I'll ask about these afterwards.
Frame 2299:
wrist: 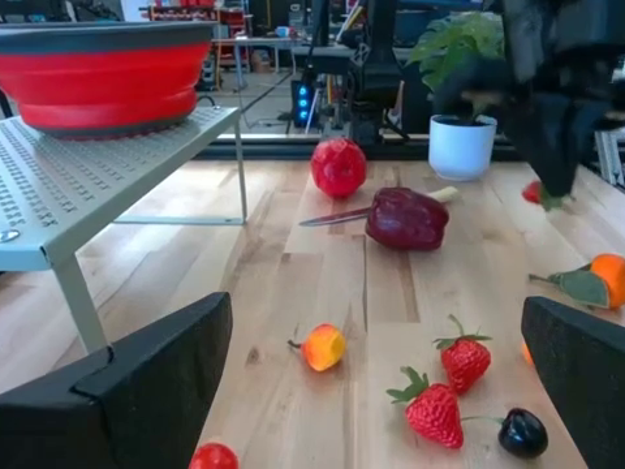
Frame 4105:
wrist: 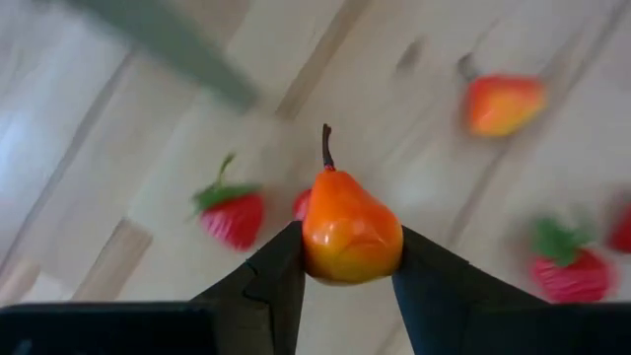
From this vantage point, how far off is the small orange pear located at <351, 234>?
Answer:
~8.5 cm
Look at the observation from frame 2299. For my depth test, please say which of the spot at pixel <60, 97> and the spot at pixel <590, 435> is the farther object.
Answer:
The spot at pixel <60, 97>
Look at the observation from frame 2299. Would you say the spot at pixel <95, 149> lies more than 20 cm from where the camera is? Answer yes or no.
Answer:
Yes
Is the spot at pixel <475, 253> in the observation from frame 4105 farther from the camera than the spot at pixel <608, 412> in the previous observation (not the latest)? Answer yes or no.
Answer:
Yes
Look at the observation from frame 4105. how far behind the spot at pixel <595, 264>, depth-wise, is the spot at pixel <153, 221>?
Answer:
~3.5 cm
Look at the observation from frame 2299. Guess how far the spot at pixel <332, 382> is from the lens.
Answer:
~29.2 cm
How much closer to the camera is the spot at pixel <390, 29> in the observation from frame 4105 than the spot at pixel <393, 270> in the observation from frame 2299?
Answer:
24.0 cm
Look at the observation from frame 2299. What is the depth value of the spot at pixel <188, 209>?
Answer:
~56.4 cm
